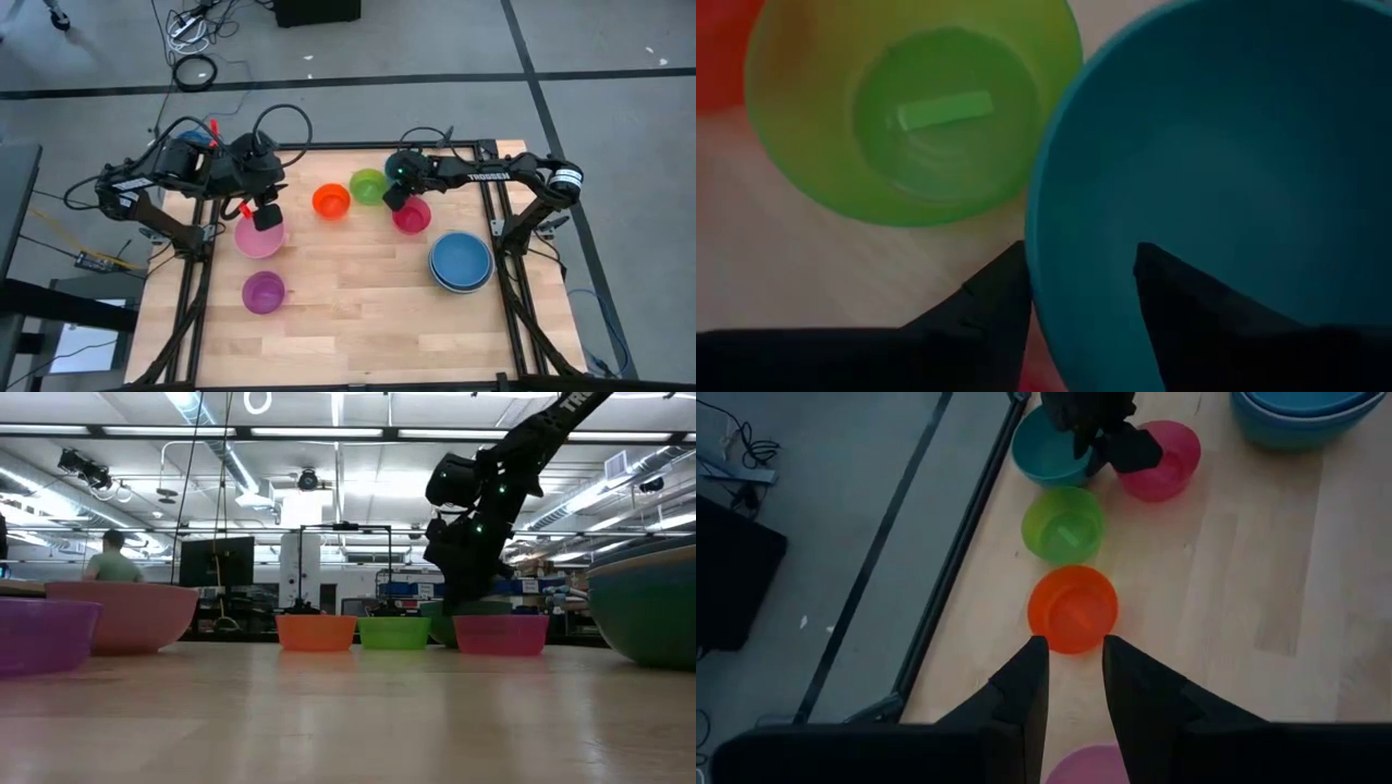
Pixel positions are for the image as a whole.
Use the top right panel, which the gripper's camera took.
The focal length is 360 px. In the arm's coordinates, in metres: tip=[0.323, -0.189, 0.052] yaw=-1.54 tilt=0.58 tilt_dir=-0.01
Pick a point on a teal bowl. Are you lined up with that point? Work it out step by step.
Teal bowl: pixel (1207, 164)
Going straight down, the gripper lands at: (1076, 259)
Offset right in the image ≈ 0.059 m
Offset up in the image ≈ 0.042 m
Image right, in the arm's axes = (cos(yaw), sin(yaw)) = (cos(-1.54), sin(-1.54)) = (0.031, -1.000)
Image up, in the arm's axes = (-sin(yaw), cos(yaw)) = (1.000, 0.031)
Move = offset right × image right + offset up × image up = 0.059 × (0.031, -1.000) + 0.042 × (1.000, 0.031) = (0.044, -0.058) m
Goal = tip + move = (0.323, -0.189) + (0.044, -0.058) = (0.367, -0.247) m
Length of the move = √(0.044² + (-0.058)²) = 0.073 m
Lined up (within 0.02 m)? 0.073 ≥ 0.02, so no
